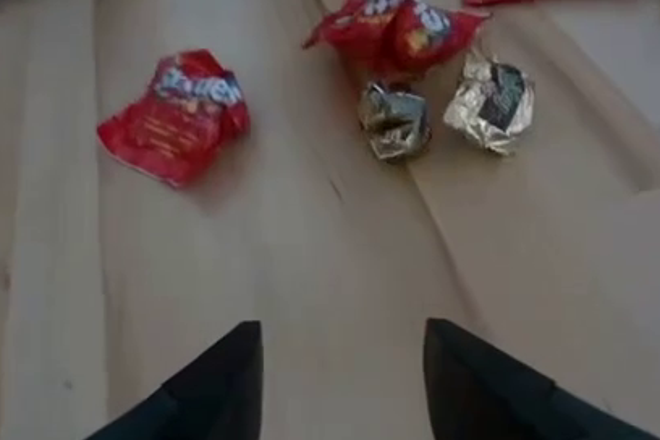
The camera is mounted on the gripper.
Confirm or deny: the red packet is wider than 20 centimeters.
(A) No
(B) Yes
(A) No

